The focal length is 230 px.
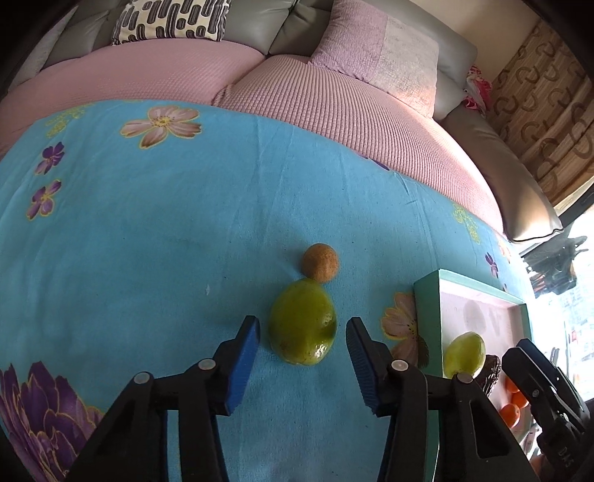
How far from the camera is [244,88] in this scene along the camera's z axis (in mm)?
288

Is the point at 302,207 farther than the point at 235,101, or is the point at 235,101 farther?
the point at 235,101

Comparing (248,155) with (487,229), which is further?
(487,229)

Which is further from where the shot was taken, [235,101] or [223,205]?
[235,101]

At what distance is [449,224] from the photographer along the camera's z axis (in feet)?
0.876

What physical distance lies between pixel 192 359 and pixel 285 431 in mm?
68

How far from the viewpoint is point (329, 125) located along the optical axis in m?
0.283

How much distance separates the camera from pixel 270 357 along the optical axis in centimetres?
12.5

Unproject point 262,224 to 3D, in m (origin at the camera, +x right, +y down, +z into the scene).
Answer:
(-0.028, -0.026, 0.162)

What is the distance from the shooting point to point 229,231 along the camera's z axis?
150 millimetres

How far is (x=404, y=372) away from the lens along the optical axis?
0.070 m

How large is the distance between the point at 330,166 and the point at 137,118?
0.221m

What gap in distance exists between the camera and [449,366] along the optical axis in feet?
0.475

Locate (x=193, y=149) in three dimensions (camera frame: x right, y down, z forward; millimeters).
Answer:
(-95, -99, 169)

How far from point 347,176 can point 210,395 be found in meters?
0.220

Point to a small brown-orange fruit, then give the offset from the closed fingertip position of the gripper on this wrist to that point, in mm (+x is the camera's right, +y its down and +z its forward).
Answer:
(319, 262), offset (12, -34, 15)

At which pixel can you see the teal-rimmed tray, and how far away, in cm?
(427, 308), 16.3 cm

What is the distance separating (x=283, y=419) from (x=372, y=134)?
0.375 meters

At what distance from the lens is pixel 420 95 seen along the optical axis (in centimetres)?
46.2

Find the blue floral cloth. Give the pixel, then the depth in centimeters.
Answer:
[148,241], 12.5 centimeters

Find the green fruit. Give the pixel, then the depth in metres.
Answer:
(303, 326), 0.112 metres
